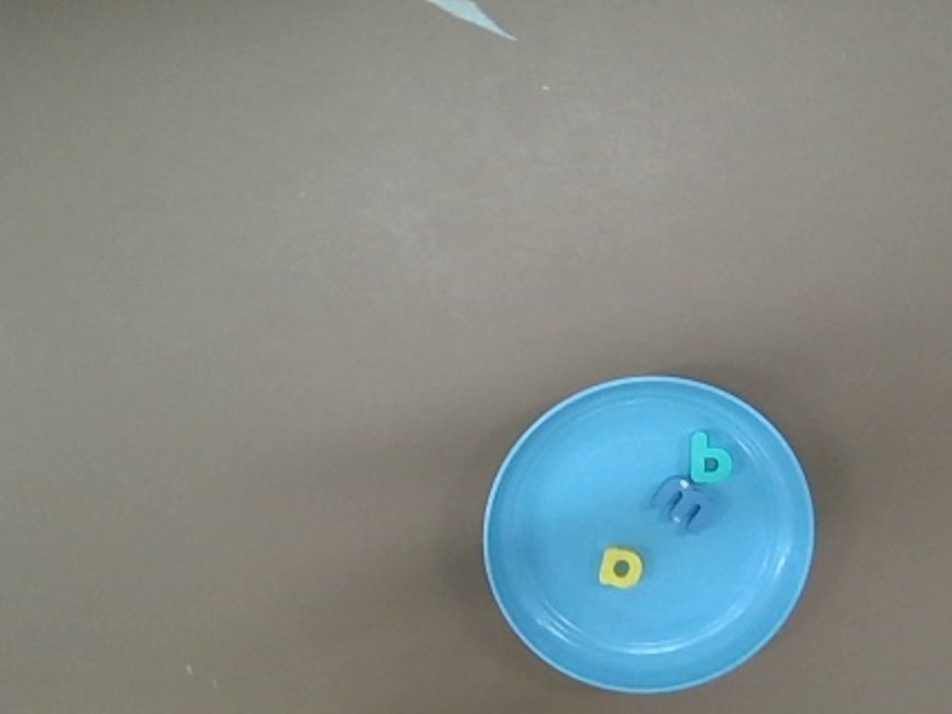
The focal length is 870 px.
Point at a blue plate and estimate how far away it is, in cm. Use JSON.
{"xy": [716, 590], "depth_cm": 54.0}
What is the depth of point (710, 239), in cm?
50.6
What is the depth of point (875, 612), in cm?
55.8
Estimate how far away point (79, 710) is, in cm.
54.3
